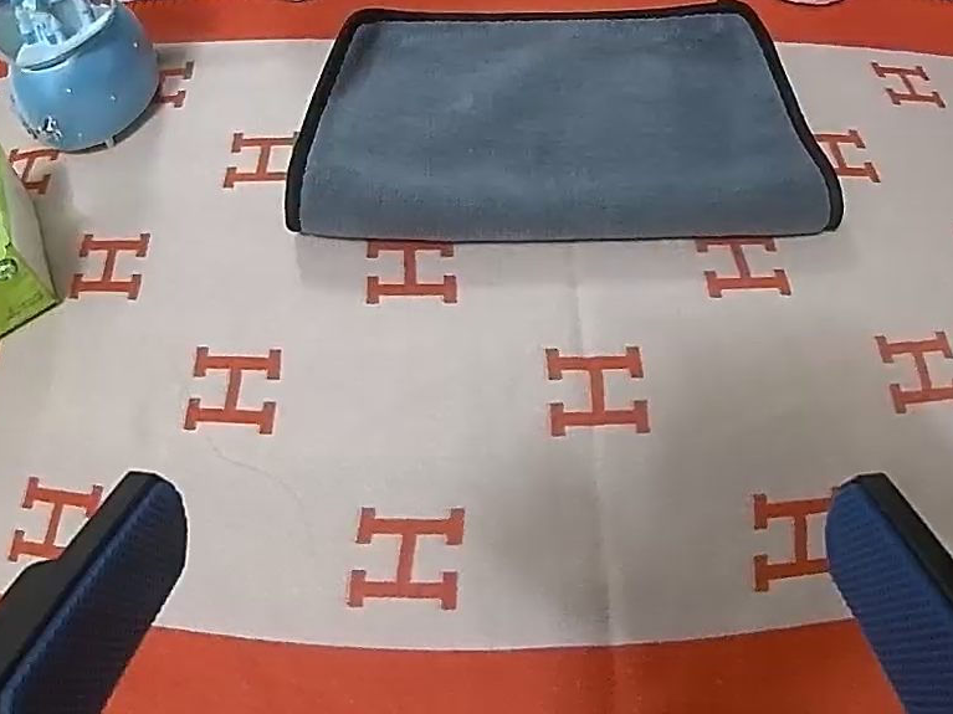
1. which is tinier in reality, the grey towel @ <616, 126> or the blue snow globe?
the blue snow globe
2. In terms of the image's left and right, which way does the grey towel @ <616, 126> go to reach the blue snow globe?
left
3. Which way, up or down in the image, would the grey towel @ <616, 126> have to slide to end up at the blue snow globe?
up
